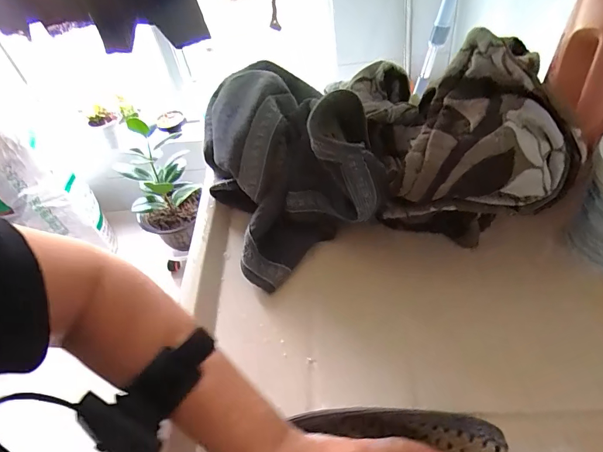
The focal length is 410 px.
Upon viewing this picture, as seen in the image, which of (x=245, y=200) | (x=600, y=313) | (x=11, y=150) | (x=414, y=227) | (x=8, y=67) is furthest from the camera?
(x=8, y=67)

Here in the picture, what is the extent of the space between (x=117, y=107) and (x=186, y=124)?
276 millimetres

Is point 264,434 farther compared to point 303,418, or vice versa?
point 303,418

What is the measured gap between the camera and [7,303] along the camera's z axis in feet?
0.849

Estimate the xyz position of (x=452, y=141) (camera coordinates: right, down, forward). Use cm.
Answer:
(14.3, -8.1, 38.9)

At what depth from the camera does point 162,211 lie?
1.513m

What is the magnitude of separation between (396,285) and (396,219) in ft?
0.258

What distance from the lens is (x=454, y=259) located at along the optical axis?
48.2 centimetres

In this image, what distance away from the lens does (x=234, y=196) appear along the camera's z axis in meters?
0.548

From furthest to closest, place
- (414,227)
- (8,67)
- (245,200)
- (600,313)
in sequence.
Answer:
(8,67)
(245,200)
(414,227)
(600,313)

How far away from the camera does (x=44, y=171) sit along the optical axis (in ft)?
4.668

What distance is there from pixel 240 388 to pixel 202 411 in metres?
0.032

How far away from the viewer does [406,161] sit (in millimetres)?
402

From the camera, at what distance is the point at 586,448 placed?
1.124ft

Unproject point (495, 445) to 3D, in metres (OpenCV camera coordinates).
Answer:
(0.155, 0.176, 0.328)

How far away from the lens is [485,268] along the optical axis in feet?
1.542

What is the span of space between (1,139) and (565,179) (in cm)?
152.3

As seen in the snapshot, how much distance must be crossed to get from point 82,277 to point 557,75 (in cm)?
51.7

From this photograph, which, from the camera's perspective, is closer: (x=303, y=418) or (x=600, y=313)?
(x=303, y=418)

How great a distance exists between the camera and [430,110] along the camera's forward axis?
17.94 inches

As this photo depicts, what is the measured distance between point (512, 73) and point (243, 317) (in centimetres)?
36.9

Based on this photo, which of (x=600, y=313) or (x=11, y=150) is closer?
(x=600, y=313)

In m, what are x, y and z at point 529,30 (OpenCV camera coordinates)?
(0.593, -0.508, 1.066)
